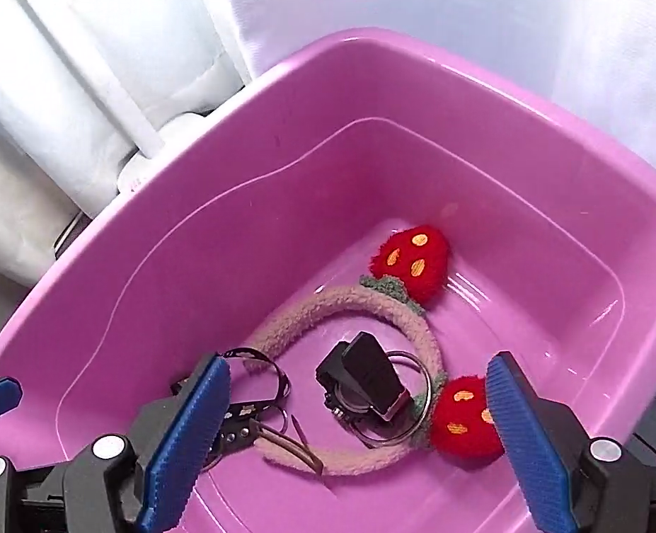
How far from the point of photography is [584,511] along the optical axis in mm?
59

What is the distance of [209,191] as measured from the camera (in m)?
0.253

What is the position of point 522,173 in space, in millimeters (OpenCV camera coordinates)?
(102, -49, 210)

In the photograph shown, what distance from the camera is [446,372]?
31.6 cm

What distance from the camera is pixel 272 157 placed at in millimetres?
268

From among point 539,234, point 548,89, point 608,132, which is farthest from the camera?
point 539,234

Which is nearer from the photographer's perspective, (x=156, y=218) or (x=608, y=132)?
(x=608, y=132)

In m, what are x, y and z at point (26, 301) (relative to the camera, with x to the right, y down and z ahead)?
(-0.180, 0.021, 0.215)

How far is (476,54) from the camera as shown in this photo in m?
0.230

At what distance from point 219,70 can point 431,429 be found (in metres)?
0.457

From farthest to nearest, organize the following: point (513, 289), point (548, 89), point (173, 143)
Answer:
point (173, 143) → point (513, 289) → point (548, 89)

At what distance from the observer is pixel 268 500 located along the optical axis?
31.0 centimetres

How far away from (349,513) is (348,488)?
0.81 inches

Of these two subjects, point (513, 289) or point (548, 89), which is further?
point (513, 289)

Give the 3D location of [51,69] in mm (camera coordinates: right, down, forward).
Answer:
(-292, -201, 354)

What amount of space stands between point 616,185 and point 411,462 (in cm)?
23.4

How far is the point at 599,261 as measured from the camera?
0.197m

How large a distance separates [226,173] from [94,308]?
0.117 meters

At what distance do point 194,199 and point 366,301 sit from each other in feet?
0.491

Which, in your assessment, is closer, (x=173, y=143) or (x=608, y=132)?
(x=608, y=132)

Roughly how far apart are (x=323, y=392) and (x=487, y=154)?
0.705 feet

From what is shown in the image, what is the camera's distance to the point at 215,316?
321 millimetres

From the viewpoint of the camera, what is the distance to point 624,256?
17.6cm
